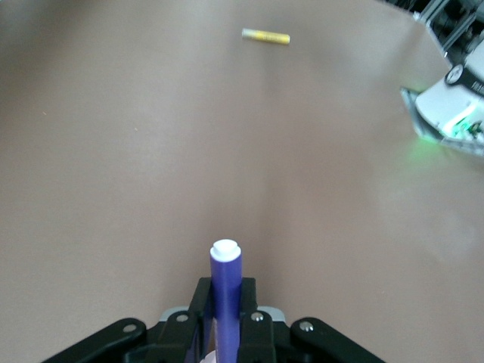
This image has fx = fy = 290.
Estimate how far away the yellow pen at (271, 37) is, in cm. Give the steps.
Physical size ≈ 12.5 cm
Edge pixels: (242, 32), (289, 40)
Size in pixels = √((289 − 242)² + (40 − 32)²) = 48 px
Depth = focal length × physical size ÷ size in pixels = 290 × 12.5 ÷ 48 = 75.5 cm
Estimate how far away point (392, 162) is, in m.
0.620
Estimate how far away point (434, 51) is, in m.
1.031
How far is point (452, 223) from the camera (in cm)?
57.3
